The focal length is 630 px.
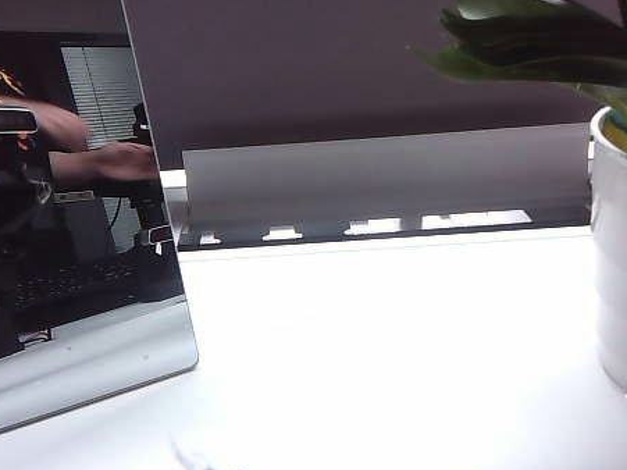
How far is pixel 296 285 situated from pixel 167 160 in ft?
0.675

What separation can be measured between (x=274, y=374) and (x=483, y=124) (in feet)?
1.134

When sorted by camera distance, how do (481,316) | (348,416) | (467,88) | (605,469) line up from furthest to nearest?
(467,88)
(481,316)
(348,416)
(605,469)

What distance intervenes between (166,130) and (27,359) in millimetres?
291

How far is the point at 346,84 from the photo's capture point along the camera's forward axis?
563 millimetres

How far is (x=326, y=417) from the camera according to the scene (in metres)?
0.325

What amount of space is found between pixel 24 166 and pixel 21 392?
11.9 centimetres

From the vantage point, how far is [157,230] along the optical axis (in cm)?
33.6

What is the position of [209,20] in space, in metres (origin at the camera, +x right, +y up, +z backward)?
(-0.087, 0.180, -0.528)

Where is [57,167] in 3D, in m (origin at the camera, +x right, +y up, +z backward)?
(-0.125, 0.033, -0.304)

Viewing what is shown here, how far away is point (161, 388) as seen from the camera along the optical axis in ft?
1.152

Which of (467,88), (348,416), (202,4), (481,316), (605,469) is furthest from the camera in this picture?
(467,88)

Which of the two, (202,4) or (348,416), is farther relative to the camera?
(202,4)

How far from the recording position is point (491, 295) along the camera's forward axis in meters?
0.428

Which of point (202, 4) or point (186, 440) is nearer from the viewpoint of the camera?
point (186, 440)

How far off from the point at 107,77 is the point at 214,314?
175mm

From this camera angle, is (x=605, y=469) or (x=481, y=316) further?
(x=481, y=316)

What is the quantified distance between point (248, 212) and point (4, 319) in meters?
0.294

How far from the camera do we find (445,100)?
58.0cm

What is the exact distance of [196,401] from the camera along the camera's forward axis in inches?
13.39

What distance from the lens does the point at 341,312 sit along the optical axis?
415mm

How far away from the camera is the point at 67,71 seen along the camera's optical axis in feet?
0.975

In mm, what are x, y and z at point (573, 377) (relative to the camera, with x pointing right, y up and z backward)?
(140, -77, -349)
